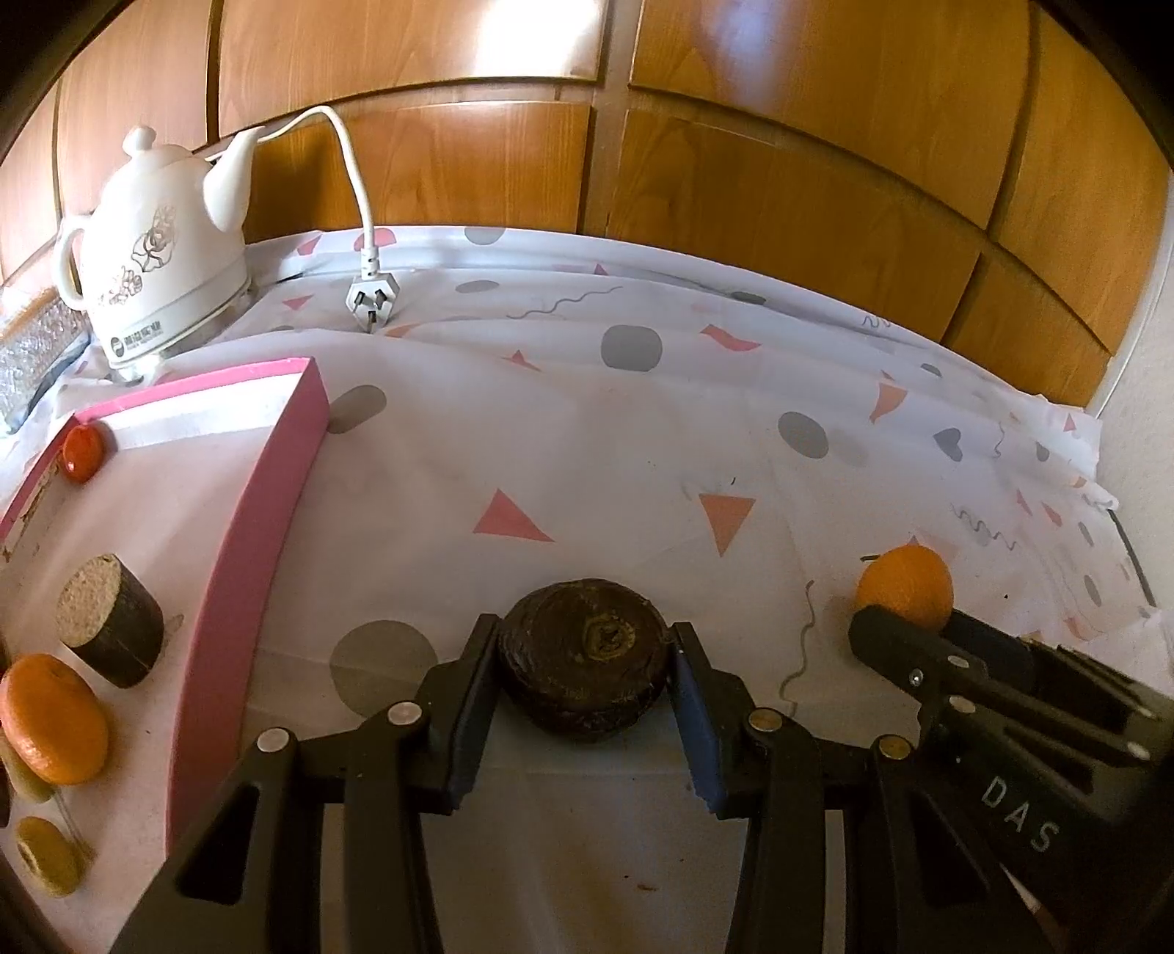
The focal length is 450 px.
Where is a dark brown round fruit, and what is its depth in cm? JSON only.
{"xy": [585, 647], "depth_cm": 10.1}
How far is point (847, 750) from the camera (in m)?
0.07
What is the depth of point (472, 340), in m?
0.21
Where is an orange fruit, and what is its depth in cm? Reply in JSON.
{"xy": [907, 581], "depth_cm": 11.9}
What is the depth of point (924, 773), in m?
0.05
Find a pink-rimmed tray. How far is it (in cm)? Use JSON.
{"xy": [254, 422], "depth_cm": 15.4}
